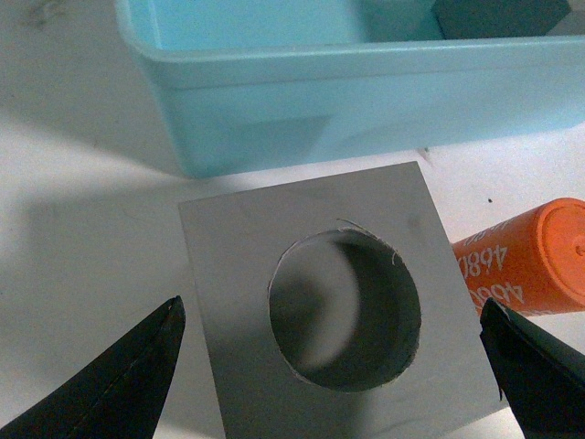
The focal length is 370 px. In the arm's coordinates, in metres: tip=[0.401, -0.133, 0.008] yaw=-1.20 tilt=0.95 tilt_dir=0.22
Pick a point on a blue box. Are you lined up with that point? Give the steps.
Blue box: at (274, 101)
Where the gripper would land if it went straight down: (304, 314)
Offset right in the picture ≈ -0.014 m
Offset up in the picture ≈ 0.076 m
Picture right, in the arm's axes = (cos(yaw), sin(yaw)) = (cos(-1.20), sin(-1.20)) = (0.362, -0.932)
Picture up, in the arm's axes = (-sin(yaw), cos(yaw)) = (0.932, 0.362)
Move = offset right · picture right + offset up · picture up = -0.014 · (0.362, -0.932) + 0.076 · (0.932, 0.362) = (0.066, 0.041) m
Goal = tip + move = (0.401, -0.133) + (0.066, 0.041) = (0.467, -0.092) m
Distance to move = √(0.066² + 0.041²) = 0.078 m
Lined up (within 0.02 m)? 0.078 ≥ 0.02, so no
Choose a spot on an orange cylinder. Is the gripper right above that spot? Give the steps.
Orange cylinder: at (525, 261)
Where the gripper would land if it went straight down: (304, 314)
Offset right in the picture ≈ 0.091 m
Offset up in the picture ≈ 0.025 m
Picture right, in the arm's axes = (cos(yaw), sin(yaw)) = (cos(-1.20), sin(-1.20)) = (0.362, -0.932)
Picture up, in the arm's axes = (-sin(yaw), cos(yaw)) = (0.932, 0.362)
Move = offset right · picture right + offset up · picture up = 0.091 · (0.362, -0.932) + 0.025 · (0.932, 0.362) = (0.056, -0.076) m
Goal = tip + move = (0.401, -0.133) + (0.056, -0.076) = (0.457, -0.209) m
Distance to move = √(0.056² + (-0.076)²) = 0.094 m
Lined up (within 0.02 m)? 0.094 ≥ 0.02, so no
